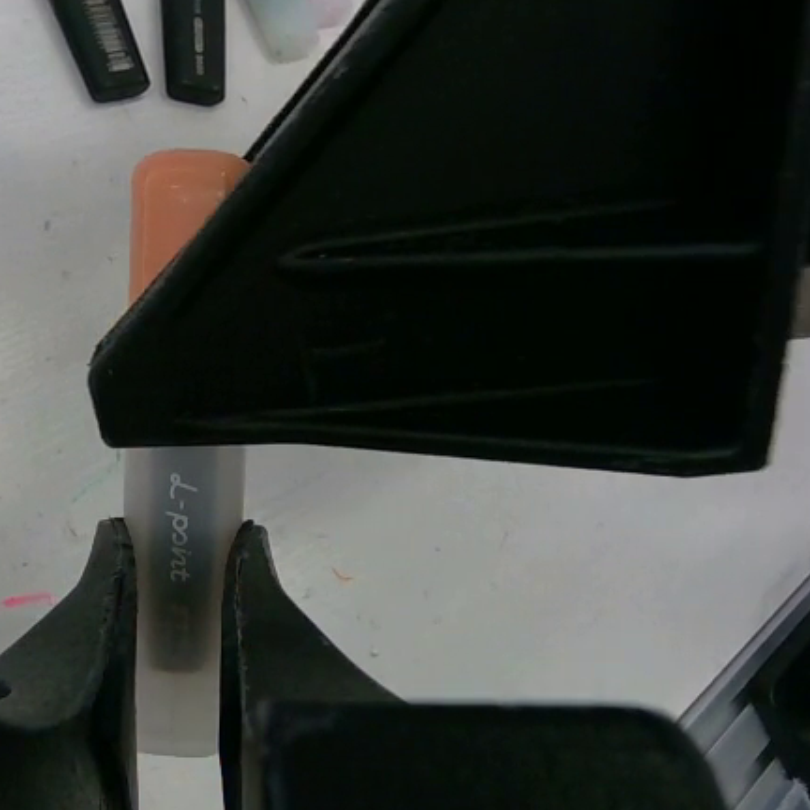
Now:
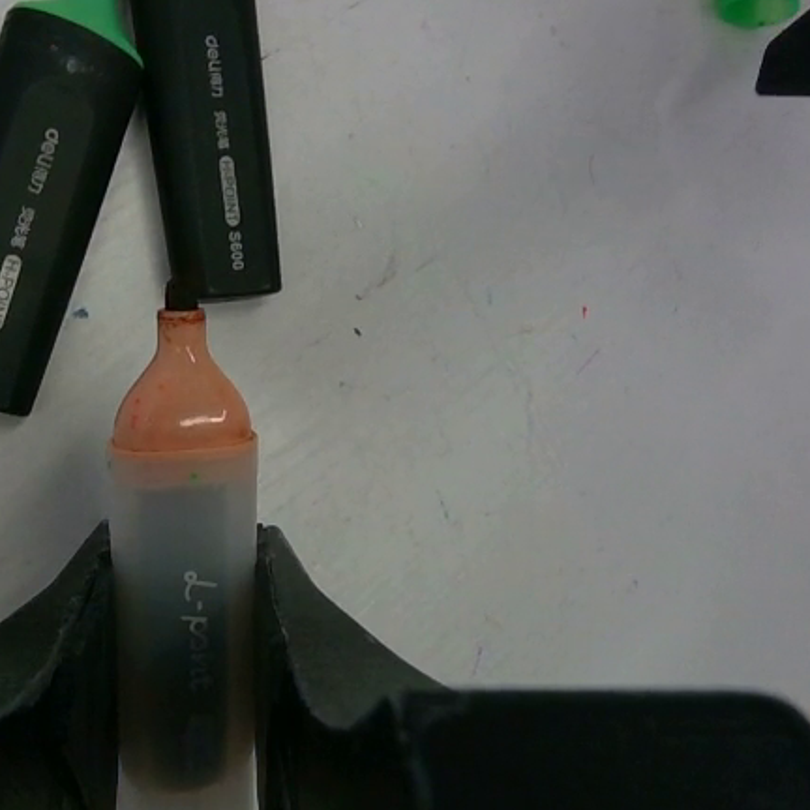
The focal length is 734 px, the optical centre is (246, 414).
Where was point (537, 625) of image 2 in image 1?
[540, 531]
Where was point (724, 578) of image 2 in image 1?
[660, 540]
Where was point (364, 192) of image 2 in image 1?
hidden
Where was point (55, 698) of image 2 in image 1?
on the gripper
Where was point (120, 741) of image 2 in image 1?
on the gripper
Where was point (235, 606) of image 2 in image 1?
moved
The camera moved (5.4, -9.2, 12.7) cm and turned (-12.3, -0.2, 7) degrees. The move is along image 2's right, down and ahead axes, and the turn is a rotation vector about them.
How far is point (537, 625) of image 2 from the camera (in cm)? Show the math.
Same point in image 1: (540, 531)
Lens distortion: small
Corrected for the turn = (540, 531) rotated by (12.3, 0.2, -7) degrees = (544, 336)
Parallax in y = 336 − 625 = -289 px
Pixels from centre = 336 − 414 = -78 px
Depth = (focal length × move down − pixels from centre × move ahead) ÷ parallax = (734 × (-9.2) − (-78) × 12.7) ÷ (-289) = (-6752.8 − (-990.6)) ÷ (-289) = -5762.2 ÷ (-289) = 19.9 cm
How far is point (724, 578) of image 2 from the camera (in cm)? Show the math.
Same point in image 1: (660, 540)
Lens distortion: small
Corrected for the turn = (660, 540) rotated by (12.3, 0.2, -7) degrees = (663, 330)
Parallax in y = 330 − 578 = -248 px
Pixels from centre = 330 − 414 = -84 px
Depth = (focal length × move down − pixels from centre × move ahead) ÷ parallax = (734 × (-9.2) − (-84) × 12.7) ÷ (-248) = (-6752.8 − (-1066.8)) ÷ (-248) = -5686 ÷ (-248) = 22.9 cm
